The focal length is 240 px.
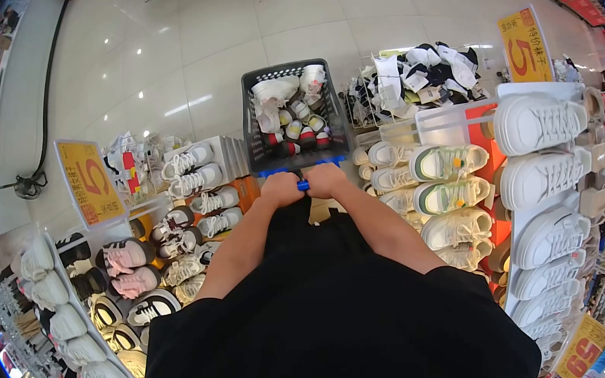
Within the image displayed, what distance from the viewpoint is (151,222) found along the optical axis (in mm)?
886

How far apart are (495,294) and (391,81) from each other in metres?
0.840

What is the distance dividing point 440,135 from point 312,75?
0.585 m

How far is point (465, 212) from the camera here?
57.4 cm

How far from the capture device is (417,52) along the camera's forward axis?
738mm

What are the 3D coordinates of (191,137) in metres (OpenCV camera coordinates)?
(-0.715, -0.322, 1.378)

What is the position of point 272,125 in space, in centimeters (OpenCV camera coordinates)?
(-14.4, -29.3, 107.5)

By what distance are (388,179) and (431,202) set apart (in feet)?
1.038

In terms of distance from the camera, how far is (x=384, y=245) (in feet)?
1.262

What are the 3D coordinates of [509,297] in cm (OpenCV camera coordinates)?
(42.5, 23.3, 31.4)

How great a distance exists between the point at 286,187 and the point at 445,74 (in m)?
0.786

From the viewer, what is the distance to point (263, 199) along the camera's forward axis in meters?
0.569

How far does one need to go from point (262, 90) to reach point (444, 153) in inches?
30.10

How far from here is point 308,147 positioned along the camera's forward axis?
1184 mm

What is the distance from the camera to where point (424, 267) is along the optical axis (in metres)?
0.297

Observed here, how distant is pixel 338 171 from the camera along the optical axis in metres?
0.609

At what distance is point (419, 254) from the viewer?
1.047ft
